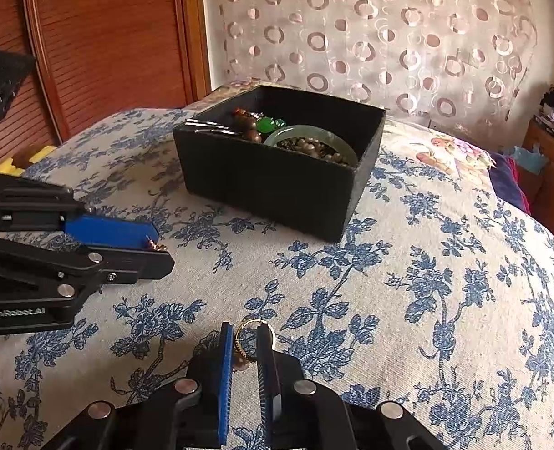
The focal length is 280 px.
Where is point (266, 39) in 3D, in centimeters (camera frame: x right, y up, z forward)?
(-3.3, 141.2, 178.3)

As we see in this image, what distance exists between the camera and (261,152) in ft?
0.525

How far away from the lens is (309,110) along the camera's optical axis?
0.251 metres

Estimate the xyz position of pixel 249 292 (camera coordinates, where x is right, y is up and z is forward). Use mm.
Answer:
(-15, -37, 151)

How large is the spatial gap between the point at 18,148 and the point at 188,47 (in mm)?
902

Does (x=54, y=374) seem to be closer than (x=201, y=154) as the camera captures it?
Yes

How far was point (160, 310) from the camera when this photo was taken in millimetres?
139

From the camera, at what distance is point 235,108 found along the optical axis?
23.5 centimetres

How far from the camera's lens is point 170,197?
0.215m

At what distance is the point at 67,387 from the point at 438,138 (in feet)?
4.463

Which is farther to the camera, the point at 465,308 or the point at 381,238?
the point at 381,238

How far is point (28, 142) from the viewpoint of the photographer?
0.601 m

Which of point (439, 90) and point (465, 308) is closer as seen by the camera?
point (465, 308)

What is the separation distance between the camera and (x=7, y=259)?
73 millimetres

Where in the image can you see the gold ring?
(246,336)

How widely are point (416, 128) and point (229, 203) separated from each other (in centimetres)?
121.1

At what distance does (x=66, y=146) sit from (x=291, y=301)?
0.402 metres

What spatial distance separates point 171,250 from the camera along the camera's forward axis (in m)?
0.173
